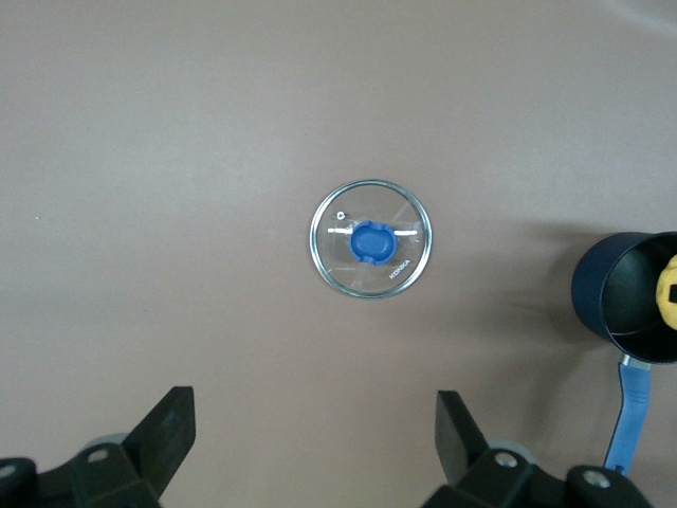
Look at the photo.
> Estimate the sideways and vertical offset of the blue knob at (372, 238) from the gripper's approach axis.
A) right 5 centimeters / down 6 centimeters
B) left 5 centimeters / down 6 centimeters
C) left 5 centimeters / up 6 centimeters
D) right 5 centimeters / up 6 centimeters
D)
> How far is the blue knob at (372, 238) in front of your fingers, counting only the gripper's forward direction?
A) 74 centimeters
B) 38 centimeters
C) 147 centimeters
B)
